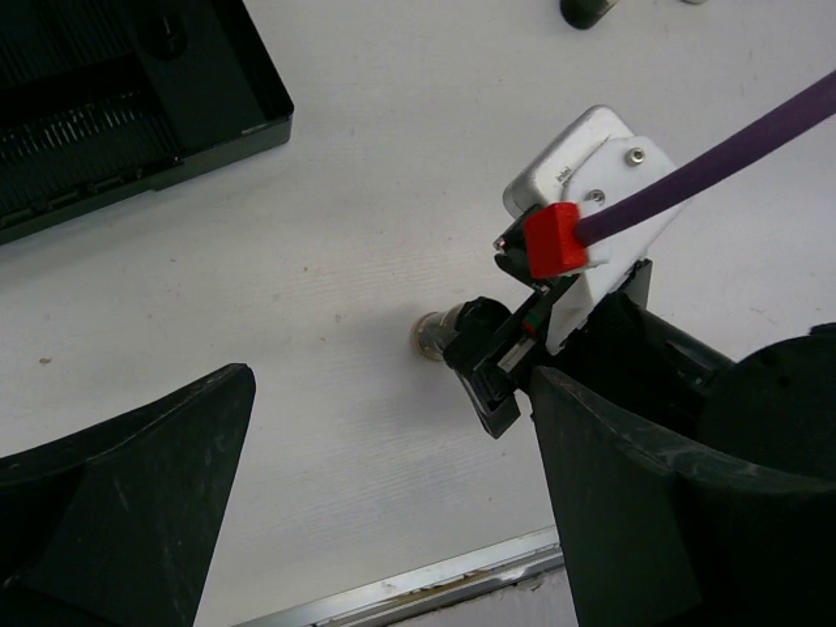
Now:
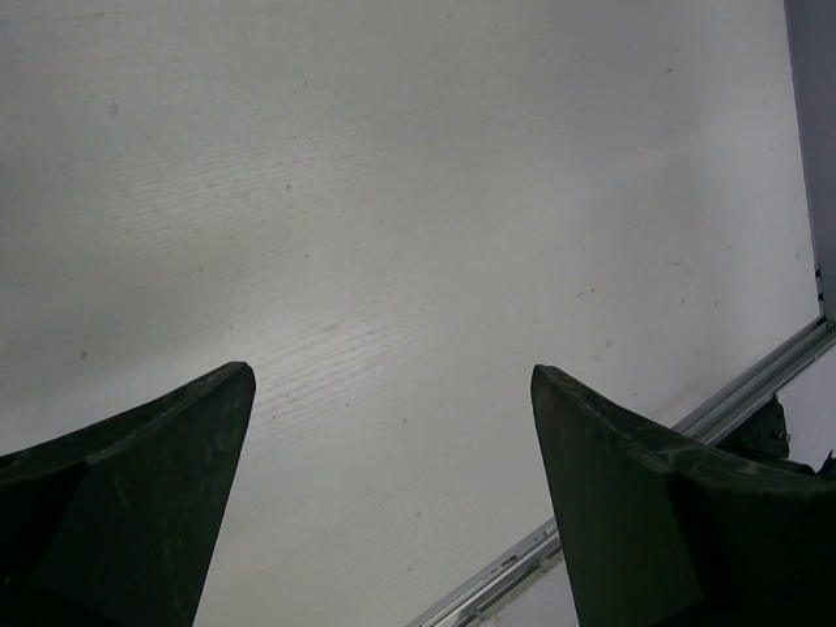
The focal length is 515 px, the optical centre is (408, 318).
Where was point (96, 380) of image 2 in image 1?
[308, 286]
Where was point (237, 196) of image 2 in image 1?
[411, 192]
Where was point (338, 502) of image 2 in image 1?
[443, 420]
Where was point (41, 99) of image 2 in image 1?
[317, 123]
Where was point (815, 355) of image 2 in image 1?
out of view
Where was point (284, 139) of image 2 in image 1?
[446, 163]
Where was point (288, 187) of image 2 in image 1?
[443, 192]
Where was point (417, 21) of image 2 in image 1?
[544, 102]
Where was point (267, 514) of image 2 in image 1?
[392, 410]
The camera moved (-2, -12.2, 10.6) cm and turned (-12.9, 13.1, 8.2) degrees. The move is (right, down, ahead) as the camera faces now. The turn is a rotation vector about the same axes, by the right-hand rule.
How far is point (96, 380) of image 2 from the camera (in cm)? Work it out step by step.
In image 1: (308, 286)
Lens distortion: small
With the camera's turn undone = (308, 286) rotated by (12.9, -13.1, -8.2) degrees = (158, 184)
Disparity in y = 184 − 380 = -196 px
Pixels from centre = 184 − 318 = -134 px
Depth = (focal length × move down − pixels from centre × move ahead) / disparity = (515 × (-12.2) − (-134) × 10.6) / (-196) = (-6283 − (-1420.4)) / (-196) = -4862.6 / (-196) = 24.8 cm
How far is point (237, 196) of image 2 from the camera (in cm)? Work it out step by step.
In image 1: (411, 192)
Lens distortion: small
With the camera's turn undone = (411, 192) rotated by (12.9, -13.1, -8.2) degrees = (257, 63)
Disparity in y = 63 − 196 = -133 px
Pixels from centre = 63 − 318 = -255 px
Depth = (focal length × move down − pixels from centre × move ahead) / disparity = (515 × (-12.2) − (-255) × 10.6) / (-133) = (-6283 − (-2703)) / (-133) = -3580 / (-133) = 26.9 cm
